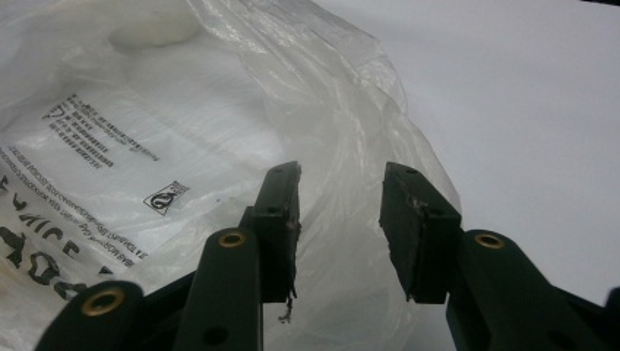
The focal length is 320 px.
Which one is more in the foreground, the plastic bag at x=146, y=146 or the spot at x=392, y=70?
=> the plastic bag at x=146, y=146
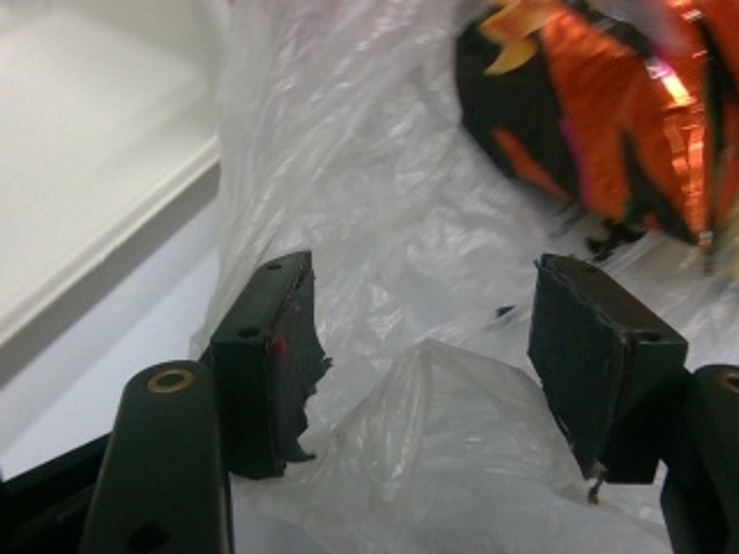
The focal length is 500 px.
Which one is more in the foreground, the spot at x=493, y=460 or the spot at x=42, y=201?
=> the spot at x=493, y=460
